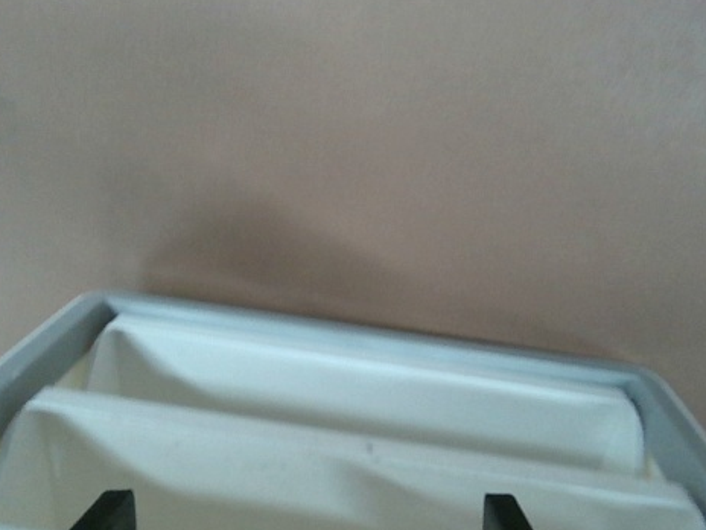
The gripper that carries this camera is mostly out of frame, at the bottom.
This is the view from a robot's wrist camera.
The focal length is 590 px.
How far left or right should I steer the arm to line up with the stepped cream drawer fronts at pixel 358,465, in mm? Roughly 14 mm to the right.
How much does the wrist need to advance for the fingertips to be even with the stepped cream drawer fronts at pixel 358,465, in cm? 5.5 cm or so.
